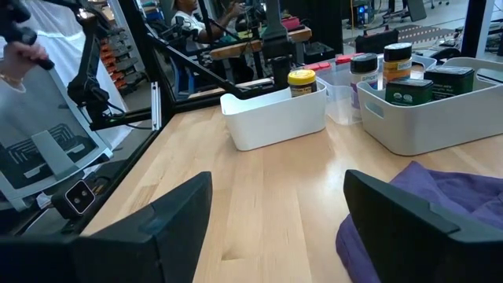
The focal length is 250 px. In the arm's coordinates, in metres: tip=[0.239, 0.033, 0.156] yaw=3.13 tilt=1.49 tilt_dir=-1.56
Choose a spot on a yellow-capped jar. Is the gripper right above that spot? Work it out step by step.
Yellow-capped jar: at (302, 82)
Going straight down, the gripper lands: below the image
Gap right in the image: about 0.069 m
Gap up in the image: about 0.361 m
Image right, in the arm's axes = (cos(yaw), sin(yaw)) = (cos(3.13), sin(3.13)) = (-1.000, 0.012)
Image up, in the arm's axes = (-sin(yaw), cos(yaw)) = (-0.012, -1.000)
Move = gap right * image right + gap up * image up = 0.069 * (-1.000, 0.012) + 0.361 * (-0.012, -1.000) = (-0.073, -0.360) m
New position = tip + move = (0.239, 0.033) + (-0.073, -0.360) = (0.166, -0.327) m
Distance to move = sqrt((-0.073)^2 + (-0.360)^2) = 0.367 m
Lined up (within 0.02 m)? 0.367 >= 0.02, so no
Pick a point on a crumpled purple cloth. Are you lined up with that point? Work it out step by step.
Crumpled purple cloth: at (466, 192)
Going straight down, the gripper lands: below the image
Gap right in the image: about 0.202 m
Gap up in the image: about 0.140 m
Image right, in the arm's axes = (cos(yaw), sin(yaw)) = (cos(3.13), sin(3.13)) = (-1.000, 0.012)
Image up, in the arm's axes = (-sin(yaw), cos(yaw)) = (-0.012, -1.000)
Move = gap right * image right + gap up * image up = 0.202 * (-1.000, 0.012) + 0.140 * (-0.012, -1.000) = (-0.204, -0.138) m
New position = tip + move = (0.239, 0.033) + (-0.204, -0.138) = (0.035, -0.105) m
Distance to move = sqrt((-0.204)^2 + (-0.138)^2) = 0.246 m
Lined up (within 0.02 m)? 0.246 >= 0.02, so no
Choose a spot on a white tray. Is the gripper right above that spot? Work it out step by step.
White tray: at (275, 119)
Going straight down, the gripper lands: below the image
Gap right in the image: about 0.010 m
Gap up in the image: about 0.345 m
Image right, in the arm's axes = (cos(yaw), sin(yaw)) = (cos(3.13), sin(3.13)) = (-1.000, 0.012)
Image up, in the arm's axes = (-sin(yaw), cos(yaw)) = (-0.012, -1.000)
Move = gap right * image right + gap up * image up = 0.010 * (-1.000, 0.012) + 0.345 * (-0.012, -1.000) = (-0.014, -0.345) m
New position = tip + move = (0.239, 0.033) + (-0.014, -0.345) = (0.225, -0.312) m
Distance to move = sqrt((-0.014)^2 + (-0.345)^2) = 0.345 m
Lined up (within 0.02 m)? 0.345 >= 0.02, so no
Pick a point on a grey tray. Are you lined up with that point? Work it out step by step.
Grey tray: at (428, 118)
Going straight down, the gripper lands: below the image
Gap right in the image: about 0.208 m
Gap up in the image: about 0.225 m
Image right, in the arm's axes = (cos(yaw), sin(yaw)) = (cos(3.13), sin(3.13)) = (-1.000, 0.012)
Image up, in the arm's axes = (-sin(yaw), cos(yaw)) = (-0.012, -1.000)
Move = gap right * image right + gap up * image up = 0.208 * (-1.000, 0.012) + 0.225 * (-0.012, -1.000) = (-0.211, -0.223) m
New position = tip + move = (0.239, 0.033) + (-0.211, -0.223) = (0.028, -0.190) m
Distance to move = sqrt((-0.211)^2 + (-0.223)^2) = 0.307 m
Lined up (within 0.02 m)? 0.307 >= 0.02, so no
